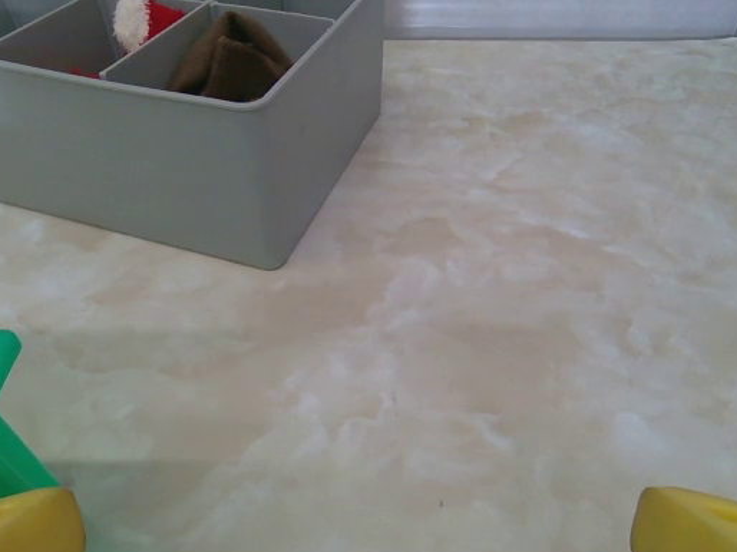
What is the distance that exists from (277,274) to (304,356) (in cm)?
4.7

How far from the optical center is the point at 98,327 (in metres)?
0.22

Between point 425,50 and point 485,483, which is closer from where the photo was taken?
point 485,483

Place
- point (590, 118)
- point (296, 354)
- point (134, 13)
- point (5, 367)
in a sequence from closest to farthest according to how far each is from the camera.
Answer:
point (5, 367)
point (296, 354)
point (134, 13)
point (590, 118)

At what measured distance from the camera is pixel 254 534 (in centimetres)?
16.6

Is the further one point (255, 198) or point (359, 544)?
point (255, 198)

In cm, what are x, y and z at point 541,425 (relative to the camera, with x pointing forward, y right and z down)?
(19.4, 6.0, 5.2)

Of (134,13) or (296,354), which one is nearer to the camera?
(296,354)

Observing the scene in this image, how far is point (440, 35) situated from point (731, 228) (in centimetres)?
25.4

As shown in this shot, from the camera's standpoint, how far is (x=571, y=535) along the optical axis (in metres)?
0.17

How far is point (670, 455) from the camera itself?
0.615ft

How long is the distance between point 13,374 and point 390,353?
0.14 metres

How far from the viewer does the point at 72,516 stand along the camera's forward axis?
88 mm

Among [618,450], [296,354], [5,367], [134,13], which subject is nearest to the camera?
[5,367]

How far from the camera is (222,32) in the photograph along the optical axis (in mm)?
242

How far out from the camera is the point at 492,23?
1.400ft

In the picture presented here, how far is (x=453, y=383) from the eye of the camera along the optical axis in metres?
0.21

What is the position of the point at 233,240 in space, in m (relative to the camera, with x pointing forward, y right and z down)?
(0.242, -0.058, -0.015)

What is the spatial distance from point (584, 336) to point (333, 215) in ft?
0.41

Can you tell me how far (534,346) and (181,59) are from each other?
0.616 feet

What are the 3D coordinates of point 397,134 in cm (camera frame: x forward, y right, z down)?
(32.8, 1.7, -8.1)

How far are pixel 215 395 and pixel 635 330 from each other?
16.6 cm

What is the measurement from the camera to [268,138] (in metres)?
0.20
